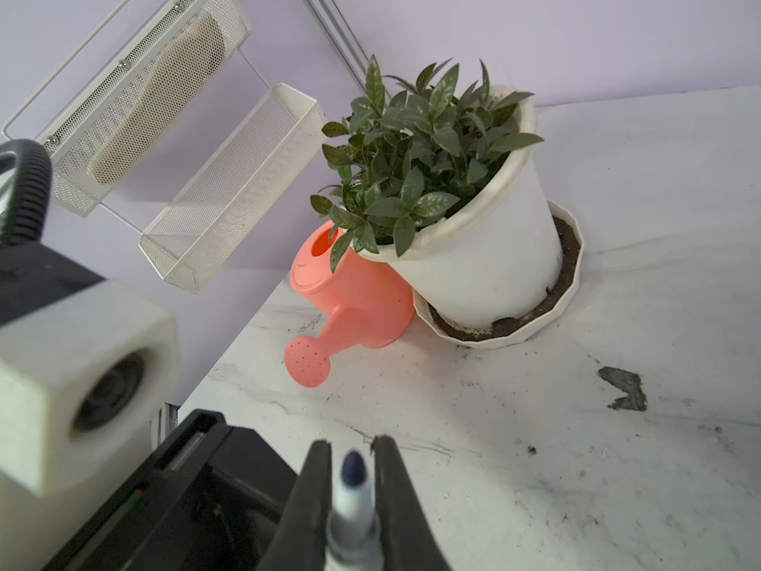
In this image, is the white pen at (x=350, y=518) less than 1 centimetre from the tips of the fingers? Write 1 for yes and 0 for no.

0

